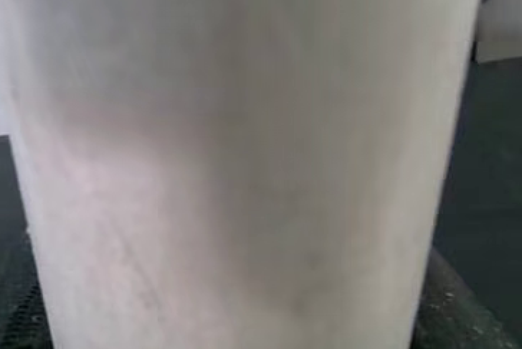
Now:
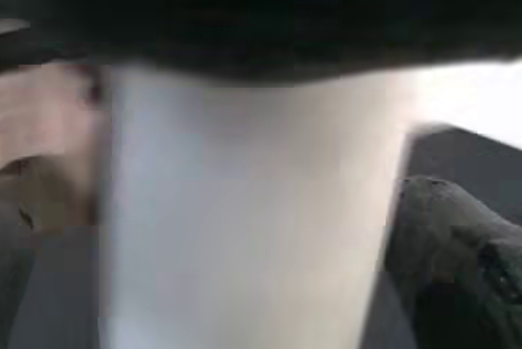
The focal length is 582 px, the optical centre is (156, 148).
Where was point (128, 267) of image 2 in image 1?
moved
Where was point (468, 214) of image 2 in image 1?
on the gripper
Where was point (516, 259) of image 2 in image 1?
on the gripper
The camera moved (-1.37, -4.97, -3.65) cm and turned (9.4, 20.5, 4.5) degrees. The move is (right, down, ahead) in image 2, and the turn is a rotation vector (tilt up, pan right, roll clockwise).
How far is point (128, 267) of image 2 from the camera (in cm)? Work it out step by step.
Same point in image 1: it moved, so can't triangulate
Depth by eye ≈ 7.6 cm
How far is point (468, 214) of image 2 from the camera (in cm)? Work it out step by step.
Same point in image 1: it moves with the camera, so can't triangulate
Depth by eye ≈ 7.8 cm
